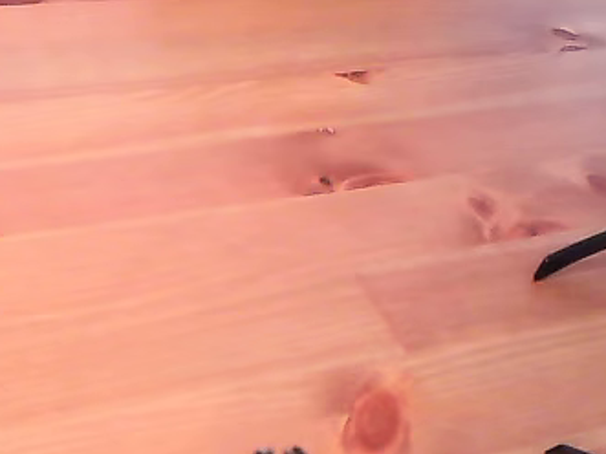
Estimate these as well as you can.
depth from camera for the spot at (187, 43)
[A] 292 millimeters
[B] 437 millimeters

B

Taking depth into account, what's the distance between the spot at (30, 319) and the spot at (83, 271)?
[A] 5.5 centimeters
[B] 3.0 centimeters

B

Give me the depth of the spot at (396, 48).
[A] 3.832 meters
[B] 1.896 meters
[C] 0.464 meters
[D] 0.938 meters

C

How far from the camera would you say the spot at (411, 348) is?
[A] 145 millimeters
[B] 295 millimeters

B

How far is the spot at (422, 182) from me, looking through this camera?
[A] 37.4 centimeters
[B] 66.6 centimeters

A

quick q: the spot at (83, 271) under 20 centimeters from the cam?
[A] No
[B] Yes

A

